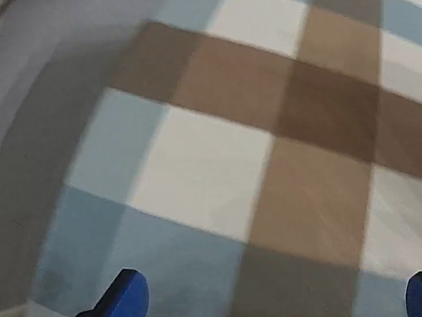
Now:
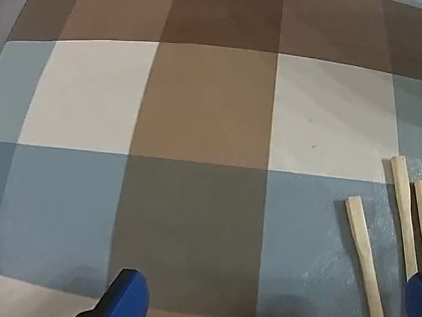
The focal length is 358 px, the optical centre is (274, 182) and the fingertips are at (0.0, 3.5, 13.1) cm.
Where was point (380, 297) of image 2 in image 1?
out of view
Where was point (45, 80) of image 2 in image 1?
[158, 145]
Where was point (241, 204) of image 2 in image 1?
[337, 296]
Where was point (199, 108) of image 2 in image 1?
[307, 207]
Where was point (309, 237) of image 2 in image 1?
out of view
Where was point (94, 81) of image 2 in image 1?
[211, 161]
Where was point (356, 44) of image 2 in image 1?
out of view
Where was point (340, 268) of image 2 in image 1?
out of view
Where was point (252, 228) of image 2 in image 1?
out of view
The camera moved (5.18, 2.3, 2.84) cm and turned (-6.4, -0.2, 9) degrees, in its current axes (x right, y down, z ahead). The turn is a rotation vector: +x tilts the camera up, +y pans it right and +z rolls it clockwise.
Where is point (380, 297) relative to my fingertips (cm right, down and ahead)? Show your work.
Same point in image 1: out of view, so can't triangulate
Depth ~ 14.1 cm
Right of the camera ~ 4.5 cm
Down from the camera ~ 4.8 cm
From the fingertips = (right, down, depth) - fingertips = (4.5, 4.8, 14.1) - (0.0, 3.5, 13.1) = (4.5, 1.3, 1.0) cm
Would closing now pinch that exact spot? maybe
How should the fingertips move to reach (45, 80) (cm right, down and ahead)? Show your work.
Same point in image 1: (158, 145)
Lens distortion: too large to triangulate
Depth ~ 15.0 cm
Right of the camera ~ -11.8 cm
Down from the camera ~ -5.2 cm
From the fingertips = (right, down, depth) - fingertips = (-11.8, -5.2, 15.0) - (0.0, 3.5, 13.1) = (-11.8, -8.7, 1.9) cm
Would closing now pinch that exact spot? no
